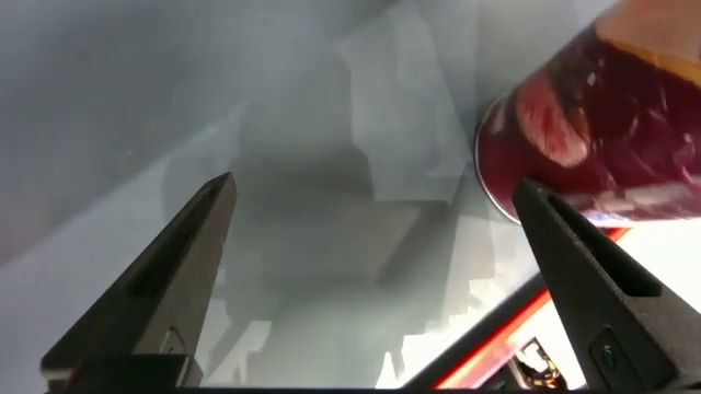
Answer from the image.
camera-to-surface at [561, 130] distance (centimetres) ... 10.6
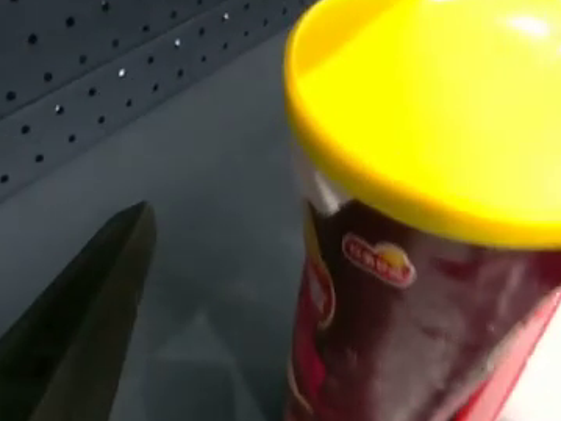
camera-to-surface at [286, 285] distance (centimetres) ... 30.0
